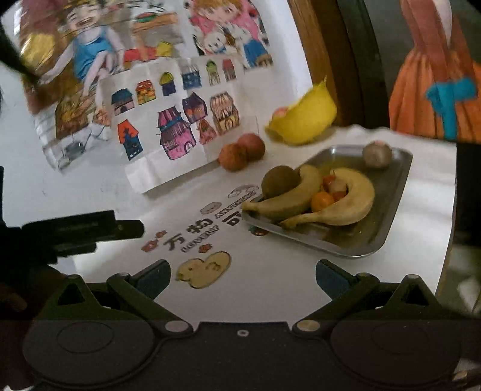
Prompt: How far away does the brown kiwi sit from the point where this was shot? Round it.
Response: about 32 cm

Prompt: From the camera's point of view, which is nearer: the steel tray or the round brownish fruit?
Response: the steel tray

Prompt: i need the depth for the yellow bowl
Round it.
Response: about 48 cm

